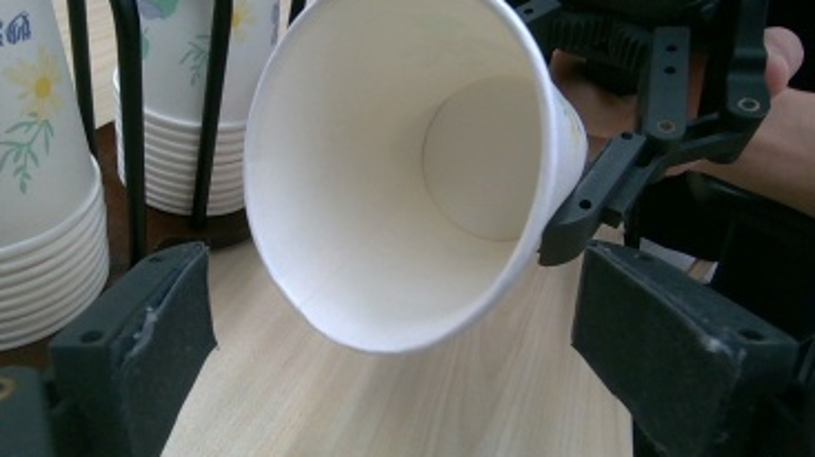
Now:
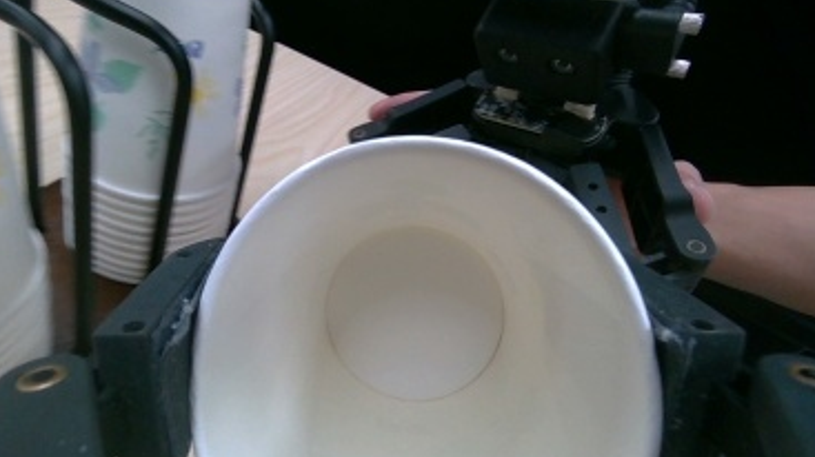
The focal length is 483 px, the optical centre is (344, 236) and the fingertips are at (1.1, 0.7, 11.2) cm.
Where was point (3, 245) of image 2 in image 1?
[63, 152]
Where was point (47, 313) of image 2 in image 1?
[104, 232]
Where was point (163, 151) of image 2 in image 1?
[204, 77]
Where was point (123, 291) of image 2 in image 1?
[172, 222]
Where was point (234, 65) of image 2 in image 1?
out of view
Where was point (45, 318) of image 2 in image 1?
[103, 234]
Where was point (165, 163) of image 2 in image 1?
[206, 89]
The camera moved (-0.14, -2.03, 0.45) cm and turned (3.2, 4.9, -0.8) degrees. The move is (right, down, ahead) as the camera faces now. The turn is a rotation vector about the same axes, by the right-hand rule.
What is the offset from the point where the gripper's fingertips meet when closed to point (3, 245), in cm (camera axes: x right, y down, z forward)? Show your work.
Same point in image 1: (63, 152)
Lens distortion: small
Corrected for the turn = (63, 152) rotated by (-3.2, -4.9, 0.8) degrees = (9, 171)
Parallax in y = 171 - 245 = -74 px
Pixels from centre = 171 - 236 = -65 px
Depth = (focal length · move down - pixels from centre · move ahead) / parallax = (483 · (-2.03) - (-65) · 0.45) / (-74) = (-980.49 - (-29.25)) / (-74) = -951.24 / (-74) = 12.9 cm
Right of the camera = (x - centre x) · depth / focal length = (3 - 344) · 12.9 / 483 = -9.1 cm
Down from the camera = (y - centre y) · depth / focal length = (245 - 236) · 12.9 / 483 = 0.2 cm
From the fingertips = (right, down, depth) - fingertips = (-9.1, 0.2, 12.9) - (1.1, 0.7, 11.2) = (-10.2, -0.5, 1.7) cm
Would closing now pinch that exact spot? no
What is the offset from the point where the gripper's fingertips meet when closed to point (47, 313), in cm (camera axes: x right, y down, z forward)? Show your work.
Same point in image 1: (104, 232)
Lens distortion: small
Corrected for the turn = (104, 232) rotated by (-3.2, -4.9, 0.8) degrees = (50, 256)
Parallax in y = 256 - 313 = -57 px
Pixels from centre = 256 - 236 = 20 px
Depth = (focal length · move down - pixels from centre · move ahead) / parallax = (483 · (-2.03) - 20 · 0.45) / (-57) = (-980.49 - 9) / (-57) = -989.49 / (-57) = 17.4 cm
Right of the camera = (x - centre x) · depth / focal length = (47 - 344) · 17.4 / 483 = -10.7 cm
Down from the camera = (y - centre y) · depth / focal length = (313 - 236) · 17.4 / 483 = 2.8 cm
From the fingertips = (right, down, depth) - fingertips = (-10.7, 2.8, 17.4) - (1.1, 0.7, 11.2) = (-11.8, 2.1, 6.2) cm
Would closing now pinch that exact spot? no
